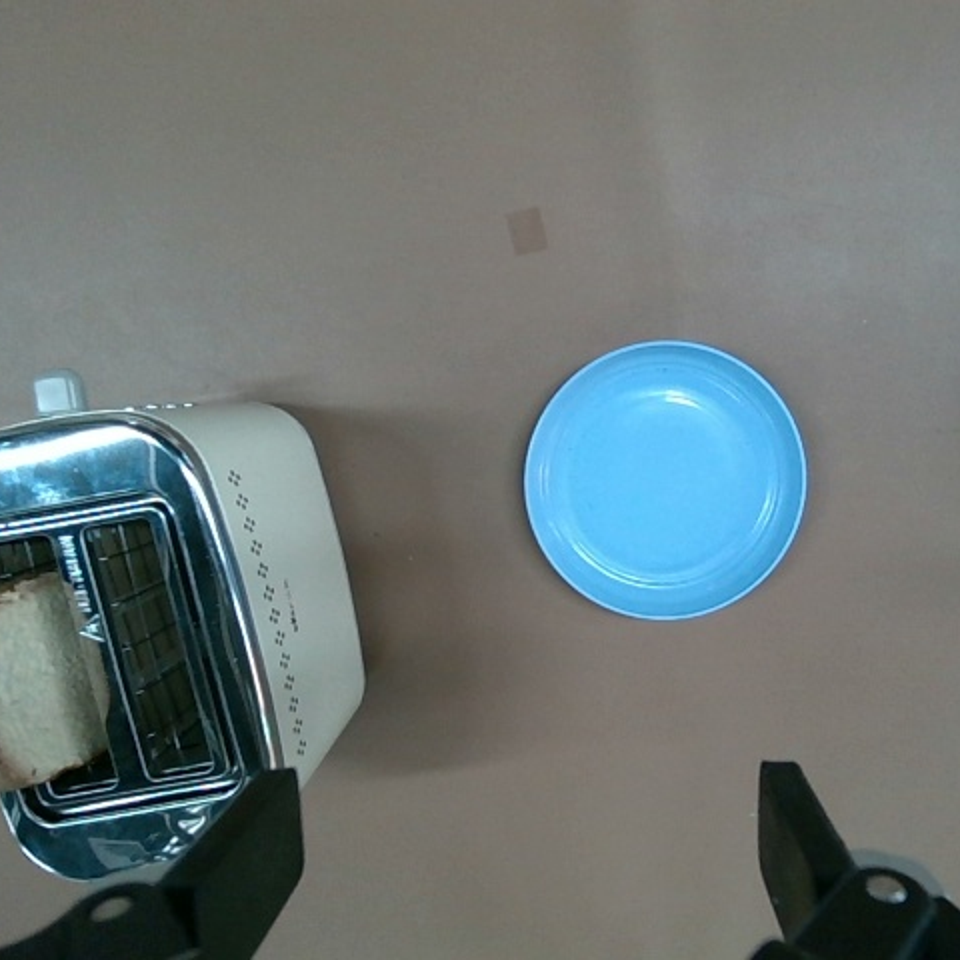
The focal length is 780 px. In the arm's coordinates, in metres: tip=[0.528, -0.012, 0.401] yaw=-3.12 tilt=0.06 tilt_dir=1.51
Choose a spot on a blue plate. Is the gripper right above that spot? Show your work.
Blue plate: at (665, 465)
Spot straight below the gripper: (573, 490)
Offset right in the picture ≈ 0.066 m
Offset up in the picture ≈ 0.017 m
Picture right, in the arm's axes = (cos(yaw), sin(yaw)) = (cos(-3.12), sin(-3.12)) = (-1.000, -0.022)
Picture up, in the arm's axes = (-sin(yaw), cos(yaw)) = (0.022, -1.000)
Move = offset right · picture right + offset up · picture up = 0.066 · (-1.000, -0.022) + 0.017 · (0.022, -1.000) = (-0.066, -0.018) m
New position = tip + move = (0.528, -0.012) + (-0.066, -0.018) = (0.462, -0.030) m
Length of the move = √((-0.066)² + (-0.018)²) = 0.068 m
Lined up (within 0.02 m)? 0.068 ≥ 0.02, so no
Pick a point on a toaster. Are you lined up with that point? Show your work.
Toaster: at (181, 515)
Spot straight below the gripper: (573, 490)
Offset right in the picture ≈ -0.194 m
Offset up in the picture ≈ 0.019 m, after correcting for the viewing angle (in raw pixels, the point is below the landing spot)
Picture right, in the arm's axes = (cos(yaw), sin(yaw)) = (cos(-3.12), sin(-3.12)) = (-1.000, -0.022)
Picture up, in the arm's axes = (-sin(yaw), cos(yaw)) = (0.022, -1.000)
Move = offset right · picture right + offset up · picture up = -0.194 · (-1.000, -0.022) + 0.019 · (0.022, -1.000) = (0.194, -0.015) m
New position = tip + move = (0.528, -0.012) + (0.194, -0.015) = (0.722, -0.027) m
Length of the move = √(0.194² + (-0.015)²) = 0.195 m
Lined up (within 0.02 m)? 0.195 ≥ 0.02, so no
